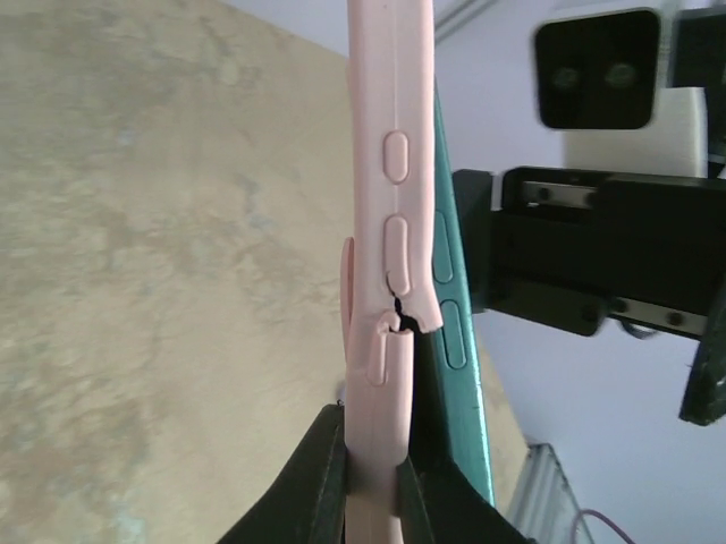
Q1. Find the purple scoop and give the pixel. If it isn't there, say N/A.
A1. N/A

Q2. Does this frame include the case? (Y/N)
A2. Y

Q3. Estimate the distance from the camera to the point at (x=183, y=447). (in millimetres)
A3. Estimated at 274 millimeters.

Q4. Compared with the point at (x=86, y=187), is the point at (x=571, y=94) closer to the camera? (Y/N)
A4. Y

